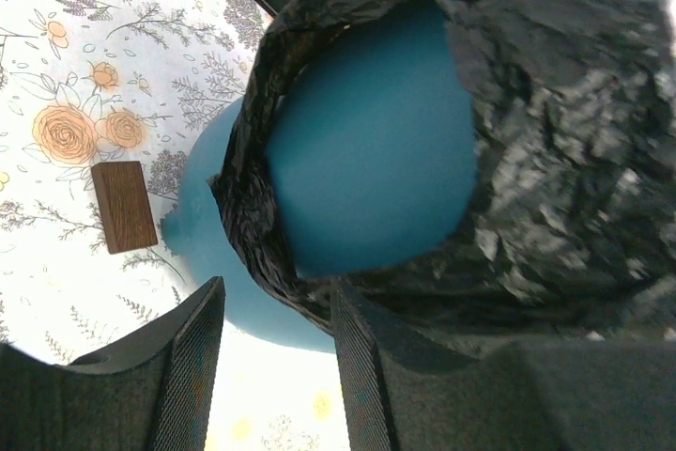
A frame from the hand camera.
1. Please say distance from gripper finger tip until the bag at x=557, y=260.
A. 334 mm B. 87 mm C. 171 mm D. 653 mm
B
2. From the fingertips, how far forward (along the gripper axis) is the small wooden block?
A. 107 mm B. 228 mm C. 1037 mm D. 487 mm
A
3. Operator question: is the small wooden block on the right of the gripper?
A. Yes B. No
B
